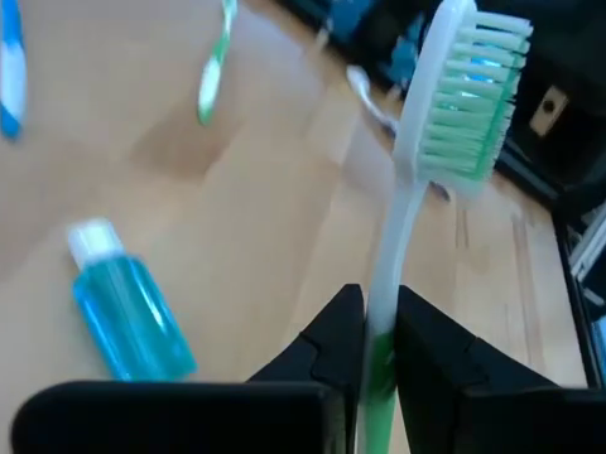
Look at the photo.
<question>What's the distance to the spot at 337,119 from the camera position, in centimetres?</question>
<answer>41.6</answer>
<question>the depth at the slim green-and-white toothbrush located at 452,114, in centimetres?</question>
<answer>8.1</answer>
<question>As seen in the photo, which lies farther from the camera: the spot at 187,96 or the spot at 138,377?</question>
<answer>spot at 187,96</answer>
